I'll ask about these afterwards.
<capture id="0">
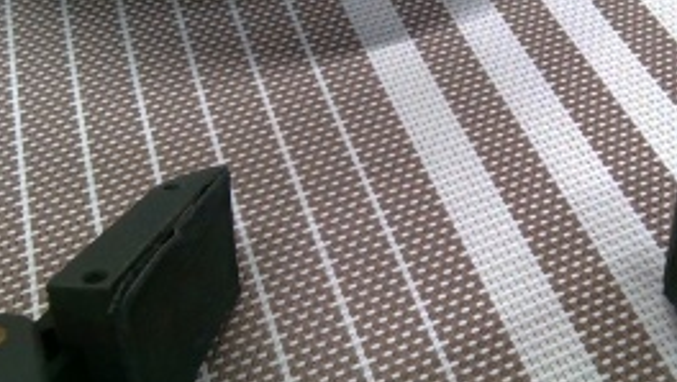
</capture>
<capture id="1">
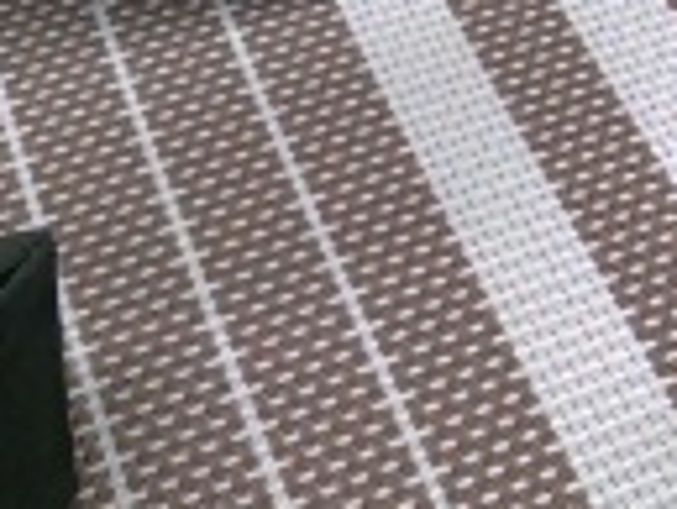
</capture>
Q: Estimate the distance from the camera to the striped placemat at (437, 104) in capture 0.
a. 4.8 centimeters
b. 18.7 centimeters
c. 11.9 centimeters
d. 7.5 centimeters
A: c
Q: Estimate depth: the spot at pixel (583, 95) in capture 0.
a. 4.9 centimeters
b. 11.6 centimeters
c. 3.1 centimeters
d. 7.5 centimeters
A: b
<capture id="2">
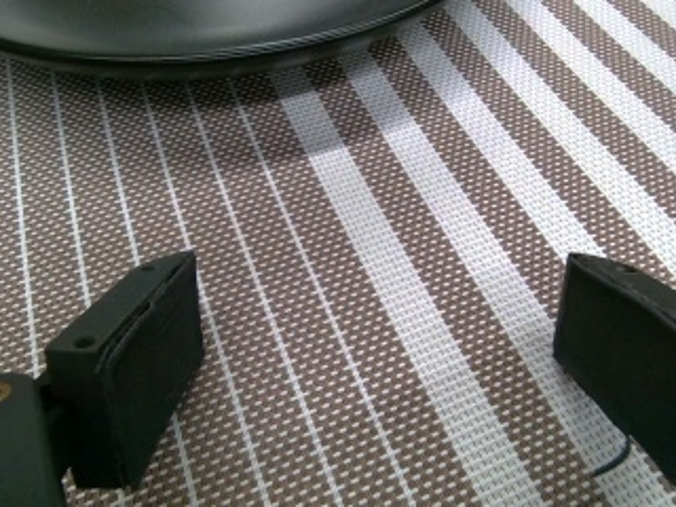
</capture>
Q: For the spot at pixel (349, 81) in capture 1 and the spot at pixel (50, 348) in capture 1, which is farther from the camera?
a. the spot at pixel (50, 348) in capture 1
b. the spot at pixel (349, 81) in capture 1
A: b
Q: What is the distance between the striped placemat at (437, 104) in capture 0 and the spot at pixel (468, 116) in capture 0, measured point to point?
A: 0.7 centimeters
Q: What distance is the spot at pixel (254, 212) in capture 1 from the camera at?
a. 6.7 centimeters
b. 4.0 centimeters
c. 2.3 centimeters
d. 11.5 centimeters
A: d
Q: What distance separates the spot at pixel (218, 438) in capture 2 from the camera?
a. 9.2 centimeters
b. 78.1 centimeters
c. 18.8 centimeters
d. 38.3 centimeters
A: a
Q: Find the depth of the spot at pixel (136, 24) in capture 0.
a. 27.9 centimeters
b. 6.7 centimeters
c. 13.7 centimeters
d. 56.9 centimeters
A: c
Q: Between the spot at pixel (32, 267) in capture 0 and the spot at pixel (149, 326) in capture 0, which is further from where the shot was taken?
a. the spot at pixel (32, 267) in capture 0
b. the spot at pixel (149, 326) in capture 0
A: a
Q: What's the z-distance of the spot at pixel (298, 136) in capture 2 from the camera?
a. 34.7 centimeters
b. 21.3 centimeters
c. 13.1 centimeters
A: c
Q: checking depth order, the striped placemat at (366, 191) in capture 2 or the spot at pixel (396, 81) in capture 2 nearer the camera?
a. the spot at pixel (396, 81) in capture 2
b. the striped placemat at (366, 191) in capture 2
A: b
